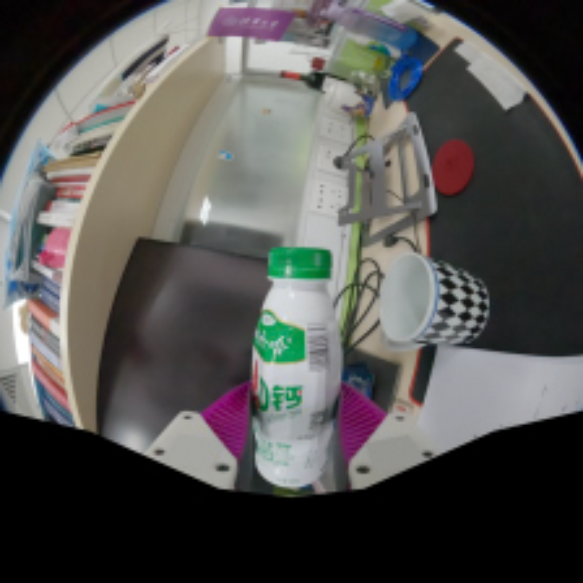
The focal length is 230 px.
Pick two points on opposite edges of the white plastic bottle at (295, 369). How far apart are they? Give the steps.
Actual size ~ 4.6 cm
Edges: (253, 369), (342, 369)
Size in the image = 342 - 253 = 89 px
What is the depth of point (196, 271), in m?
0.36
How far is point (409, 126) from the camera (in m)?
0.28
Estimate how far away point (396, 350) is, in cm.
30.3
